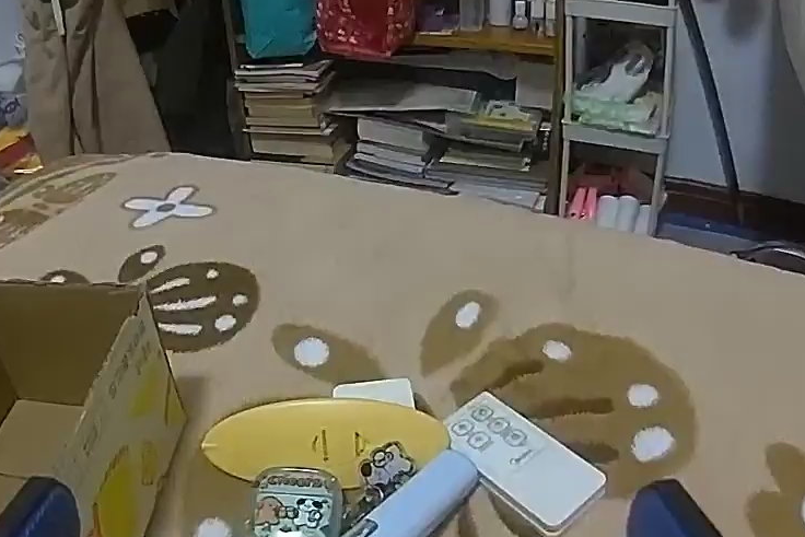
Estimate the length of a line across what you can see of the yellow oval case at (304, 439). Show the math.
True size ~ 14.3 cm
Endpoints: (205, 433), (443, 449)
Size in pixels = sqrt((443 - 205)**2 + (449 - 433)**2) = 239 px
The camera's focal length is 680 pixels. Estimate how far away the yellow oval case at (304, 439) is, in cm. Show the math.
Distance from the camera = focal length * true size / size in pixels = 680 * 14.3 / 239 = 40.7 cm
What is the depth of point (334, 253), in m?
0.59
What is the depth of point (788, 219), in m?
1.30
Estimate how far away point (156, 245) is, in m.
0.62
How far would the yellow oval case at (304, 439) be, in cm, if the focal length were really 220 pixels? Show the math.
Distance from the camera = focal length * true size / size in pixels = 220 * 14.3 / 239 = 13.2 cm
